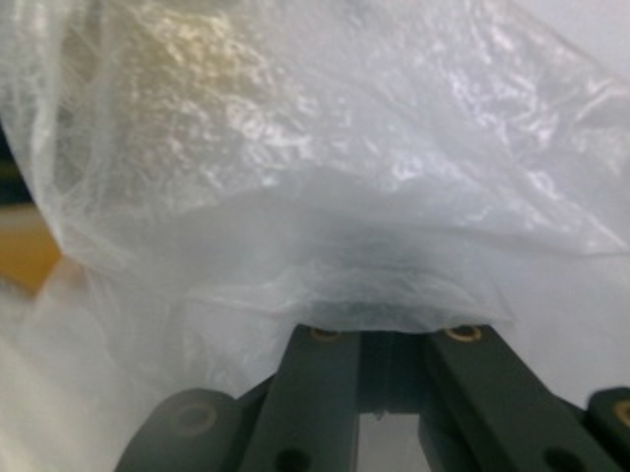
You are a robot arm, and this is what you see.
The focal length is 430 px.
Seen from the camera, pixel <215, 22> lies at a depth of 6.1 in.
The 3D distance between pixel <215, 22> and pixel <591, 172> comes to 5.6 in.
